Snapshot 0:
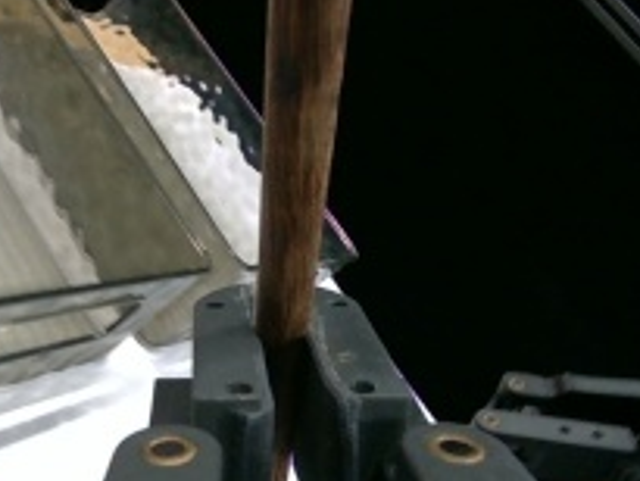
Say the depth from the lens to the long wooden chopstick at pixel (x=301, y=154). 7.6 centimeters
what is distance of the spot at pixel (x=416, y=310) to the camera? 121.1 centimeters
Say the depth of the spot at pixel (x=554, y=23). 112.2 centimeters
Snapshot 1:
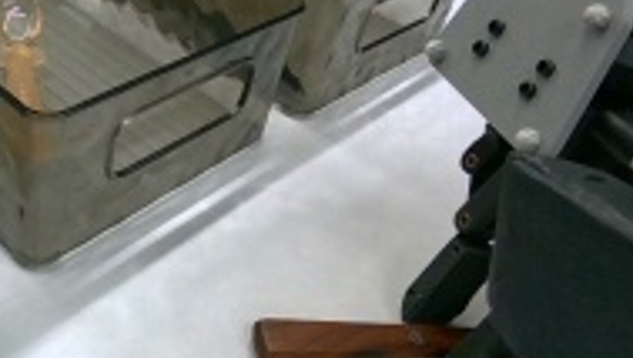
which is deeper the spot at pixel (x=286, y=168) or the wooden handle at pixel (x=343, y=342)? the spot at pixel (x=286, y=168)
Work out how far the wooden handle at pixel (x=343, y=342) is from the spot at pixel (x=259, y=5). 16.0 centimeters
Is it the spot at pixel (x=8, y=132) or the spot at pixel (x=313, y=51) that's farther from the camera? the spot at pixel (x=313, y=51)
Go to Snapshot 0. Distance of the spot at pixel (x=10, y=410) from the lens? 25.5 centimeters
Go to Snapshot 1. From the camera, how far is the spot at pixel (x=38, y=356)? 24.2 centimeters
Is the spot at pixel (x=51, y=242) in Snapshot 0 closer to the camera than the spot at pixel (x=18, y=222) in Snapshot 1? no
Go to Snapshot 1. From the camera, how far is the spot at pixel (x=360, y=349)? 27.7 centimeters
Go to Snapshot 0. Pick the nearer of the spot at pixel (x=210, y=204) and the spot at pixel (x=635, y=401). the spot at pixel (x=635, y=401)
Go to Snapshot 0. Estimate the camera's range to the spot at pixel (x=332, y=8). 6.8 centimeters
